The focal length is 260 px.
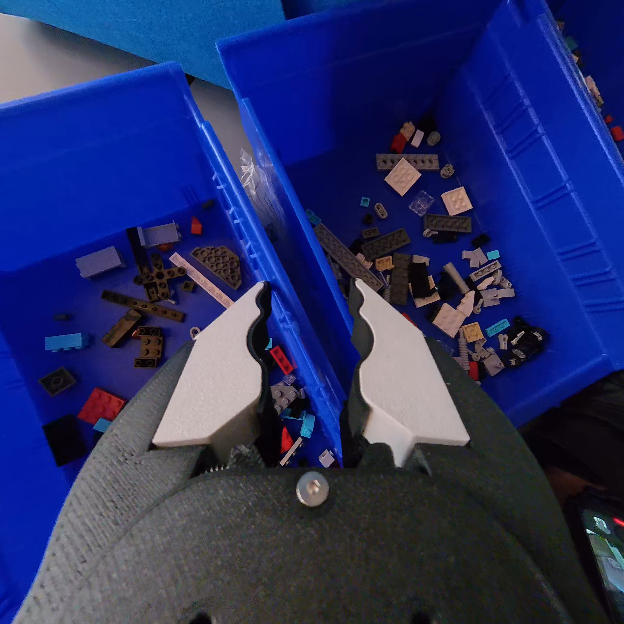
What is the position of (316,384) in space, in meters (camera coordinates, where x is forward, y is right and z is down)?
(0.151, 0.003, 0.042)

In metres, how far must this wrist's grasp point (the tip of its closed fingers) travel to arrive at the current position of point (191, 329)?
0.116

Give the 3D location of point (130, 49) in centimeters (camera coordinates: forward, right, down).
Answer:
(20.9, -14.5, -20.9)

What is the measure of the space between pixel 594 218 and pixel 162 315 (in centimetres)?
32.7

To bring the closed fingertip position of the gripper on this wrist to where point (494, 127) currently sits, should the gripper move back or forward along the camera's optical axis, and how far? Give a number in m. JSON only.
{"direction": "forward", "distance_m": 0.066}

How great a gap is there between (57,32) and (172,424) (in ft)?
1.208

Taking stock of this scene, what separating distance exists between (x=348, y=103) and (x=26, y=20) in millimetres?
288

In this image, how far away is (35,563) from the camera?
0.153 m

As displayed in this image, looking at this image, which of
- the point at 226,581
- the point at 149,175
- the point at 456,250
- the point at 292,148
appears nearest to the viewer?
the point at 226,581

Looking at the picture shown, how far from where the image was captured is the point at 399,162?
24.4cm

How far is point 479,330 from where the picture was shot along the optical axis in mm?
244

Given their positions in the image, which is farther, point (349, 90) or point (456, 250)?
point (456, 250)

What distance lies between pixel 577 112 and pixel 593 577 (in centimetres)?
25.7

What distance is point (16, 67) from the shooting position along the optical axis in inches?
8.69

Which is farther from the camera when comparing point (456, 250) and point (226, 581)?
point (456, 250)

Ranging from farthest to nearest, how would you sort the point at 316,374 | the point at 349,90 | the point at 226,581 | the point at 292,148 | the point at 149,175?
the point at 292,148 → the point at 349,90 → the point at 149,175 → the point at 316,374 → the point at 226,581

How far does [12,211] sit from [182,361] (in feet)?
0.569

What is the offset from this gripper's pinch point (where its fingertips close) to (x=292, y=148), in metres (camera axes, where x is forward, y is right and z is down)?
(0.076, -0.017, -0.126)

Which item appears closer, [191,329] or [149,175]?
[149,175]

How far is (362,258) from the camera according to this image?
237 millimetres

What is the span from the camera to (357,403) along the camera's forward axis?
2.90 inches

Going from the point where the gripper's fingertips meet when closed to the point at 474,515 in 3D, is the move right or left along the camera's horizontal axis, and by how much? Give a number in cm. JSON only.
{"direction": "right", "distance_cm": 2.9}

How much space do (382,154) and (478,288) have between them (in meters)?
0.159

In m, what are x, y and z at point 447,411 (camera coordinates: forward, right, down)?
(0.069, 0.036, 0.026)

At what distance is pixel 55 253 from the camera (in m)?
0.203

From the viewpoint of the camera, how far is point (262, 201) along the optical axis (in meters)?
0.210

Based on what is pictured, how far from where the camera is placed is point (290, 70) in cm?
16.8
